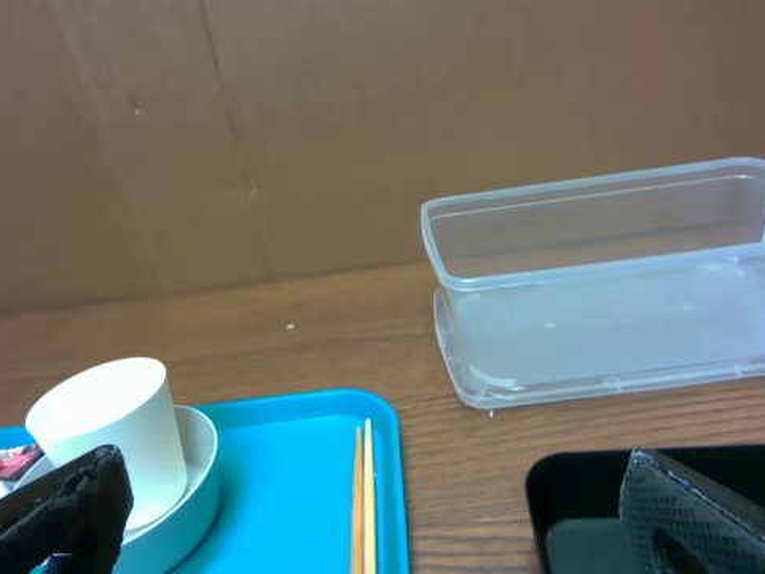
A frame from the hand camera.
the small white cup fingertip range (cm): 28
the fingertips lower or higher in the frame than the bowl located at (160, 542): higher
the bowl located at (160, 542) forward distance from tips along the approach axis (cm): 12
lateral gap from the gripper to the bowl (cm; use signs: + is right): -11
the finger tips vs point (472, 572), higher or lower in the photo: higher
